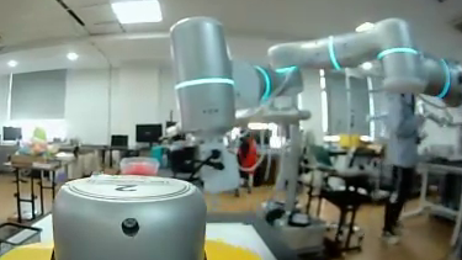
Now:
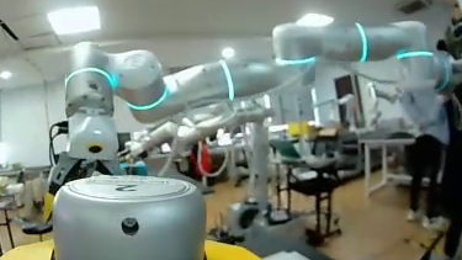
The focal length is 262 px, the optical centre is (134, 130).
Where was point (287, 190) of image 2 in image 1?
[319, 197]
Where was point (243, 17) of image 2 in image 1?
[300, 21]
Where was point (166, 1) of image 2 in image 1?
[223, 0]
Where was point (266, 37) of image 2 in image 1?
hidden
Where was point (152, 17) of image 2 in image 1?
[211, 14]
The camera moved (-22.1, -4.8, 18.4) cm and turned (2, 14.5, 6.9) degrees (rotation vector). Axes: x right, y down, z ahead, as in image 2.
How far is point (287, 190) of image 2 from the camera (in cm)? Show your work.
Same point in image 1: (319, 197)
Lens distortion: too large to triangulate
Estimated depth ≈ 236.1 cm
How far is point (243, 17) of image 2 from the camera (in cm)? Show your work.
Same point in image 1: (300, 21)
Lens distortion: too large to triangulate
Estimated depth ≈ 334.2 cm
